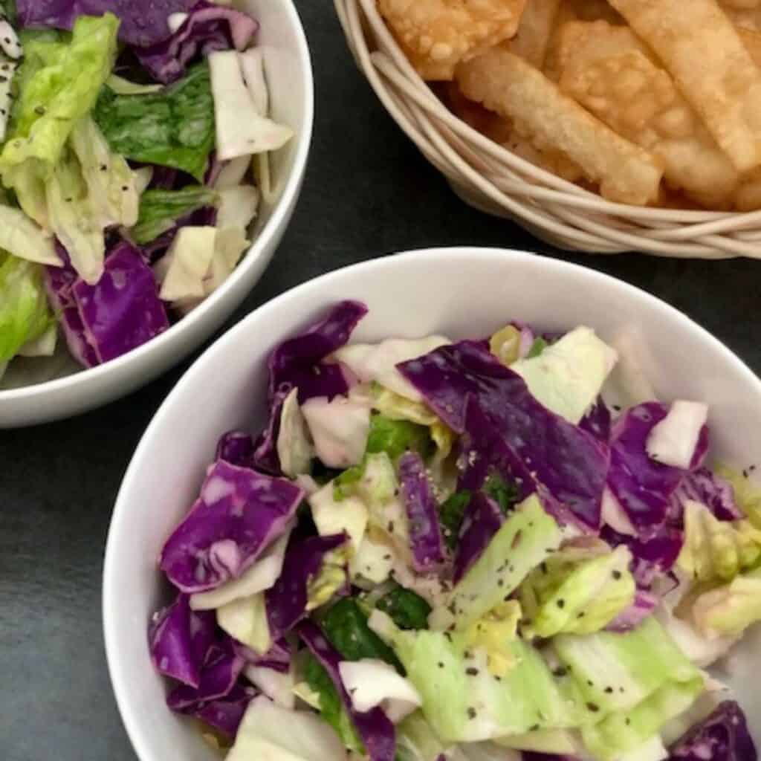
The romaine lettuce piece at <482, 690>: how wide (cm)? Tell me briefly. Maybe 2.4cm.
So how far away from us is the romaine lettuce piece at <482, 690> in this picture (cm)? Tell me briefly. Looks like 38.5cm.
Report the depth value at the purple cabbage piece at <515, 428>. Give it in cm. Tell me briefly. Roughly 39.9cm.
